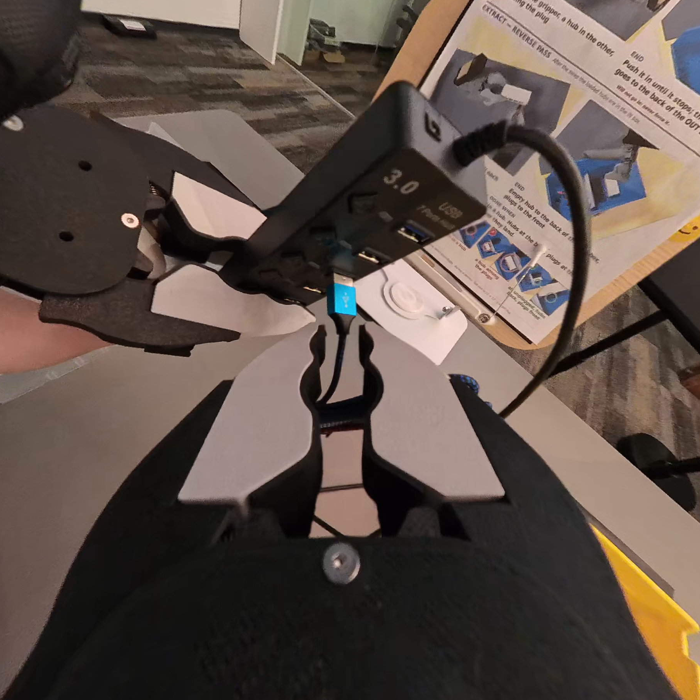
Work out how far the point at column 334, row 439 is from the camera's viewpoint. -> approx. 15 inches
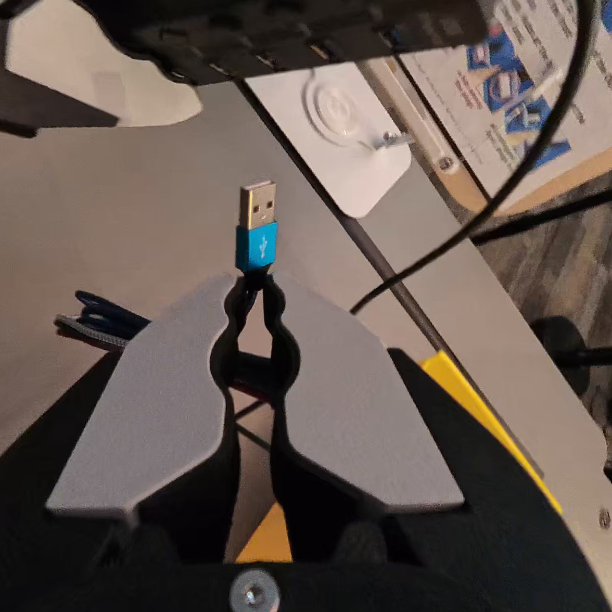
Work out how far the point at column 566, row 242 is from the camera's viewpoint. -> approx. 95 inches
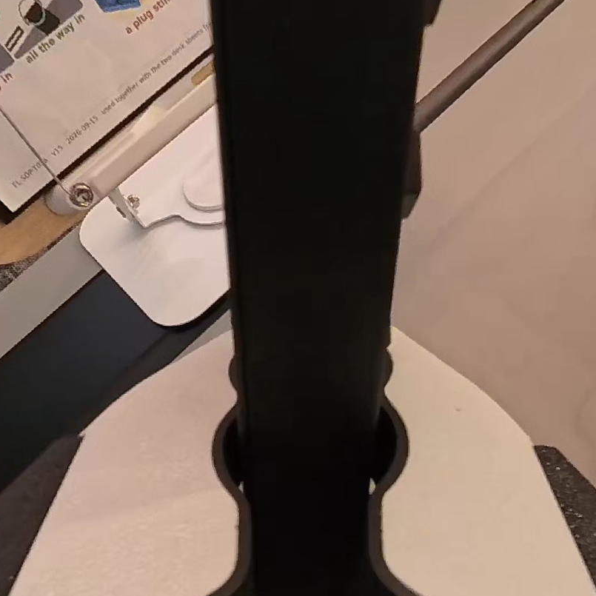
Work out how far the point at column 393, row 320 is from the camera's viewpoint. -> approx. 15 inches
